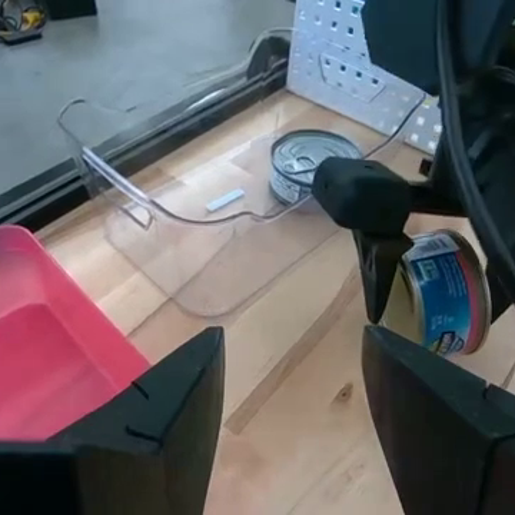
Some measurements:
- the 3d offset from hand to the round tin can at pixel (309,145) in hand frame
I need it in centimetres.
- Right: 4 centimetres, then up: 1 centimetre, then forward: 35 centimetres
